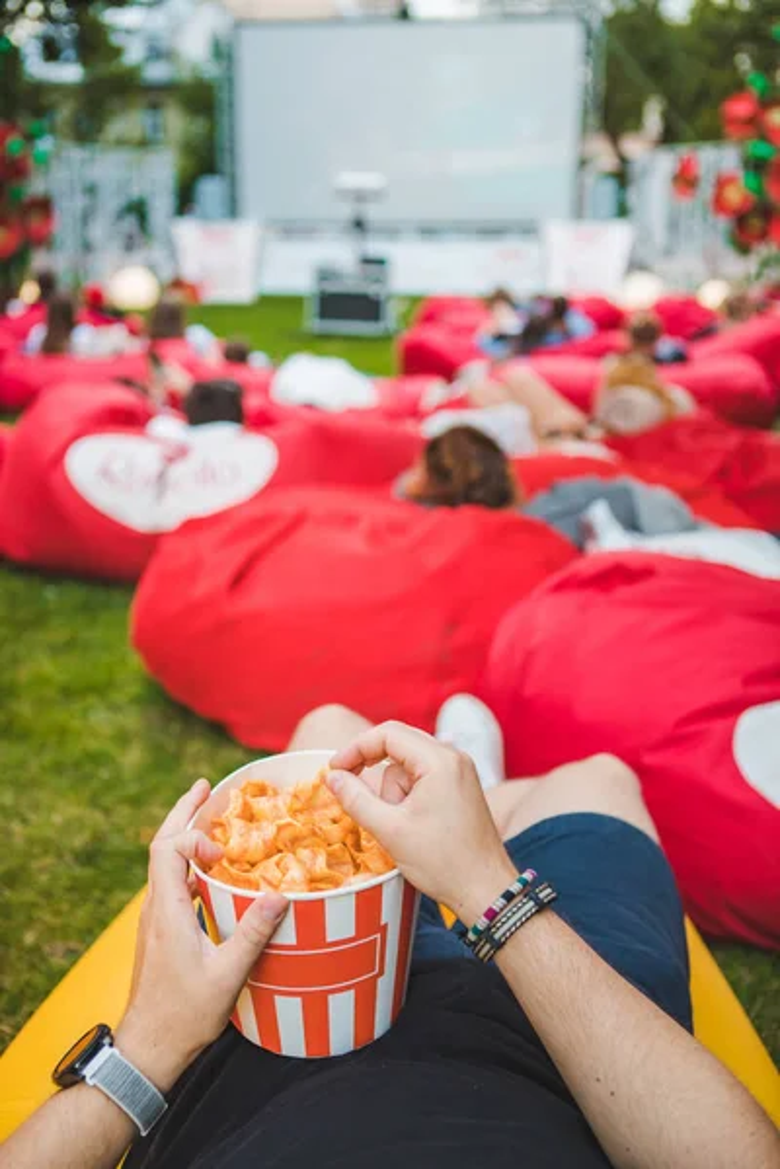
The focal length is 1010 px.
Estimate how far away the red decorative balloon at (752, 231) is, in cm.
530.1
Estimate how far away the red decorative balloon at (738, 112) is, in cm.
515.6
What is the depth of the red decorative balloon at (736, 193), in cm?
531.2
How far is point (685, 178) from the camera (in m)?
8.164
